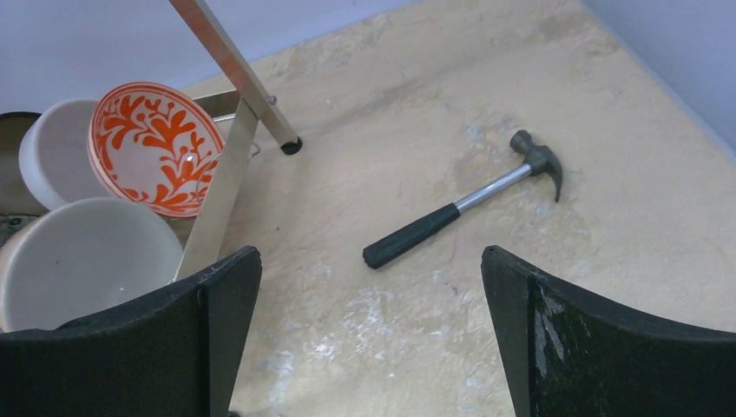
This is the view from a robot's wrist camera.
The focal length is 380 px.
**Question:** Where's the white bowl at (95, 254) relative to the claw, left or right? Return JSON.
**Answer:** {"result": "left"}

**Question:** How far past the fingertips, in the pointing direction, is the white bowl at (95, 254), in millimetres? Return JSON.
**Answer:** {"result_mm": 50}

